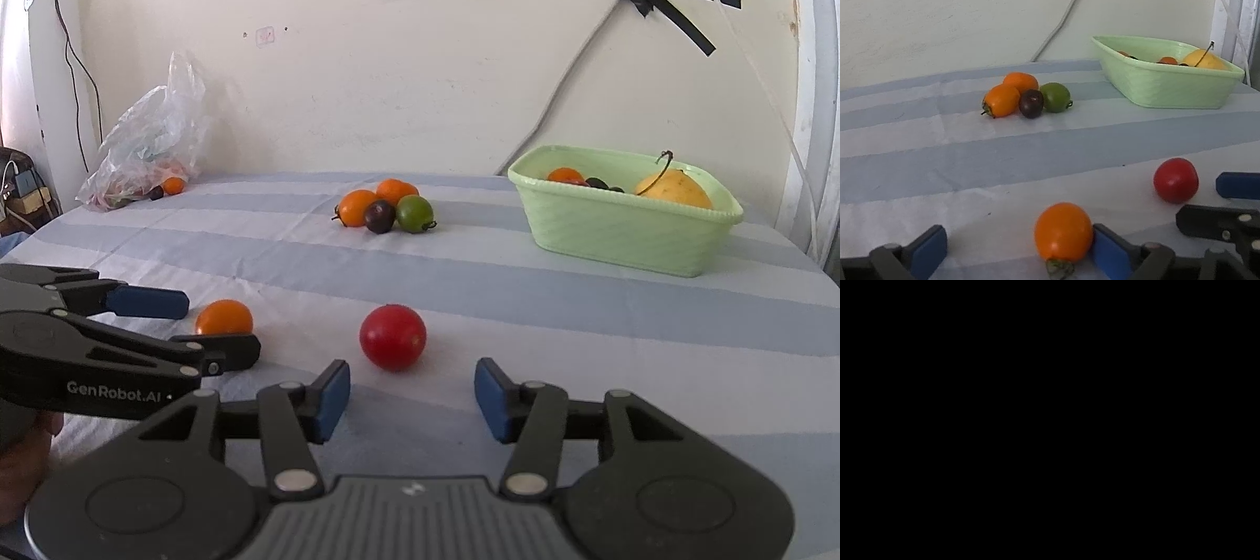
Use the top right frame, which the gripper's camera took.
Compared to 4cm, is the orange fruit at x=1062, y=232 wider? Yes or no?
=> No.
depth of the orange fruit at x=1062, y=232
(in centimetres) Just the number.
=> 13.3
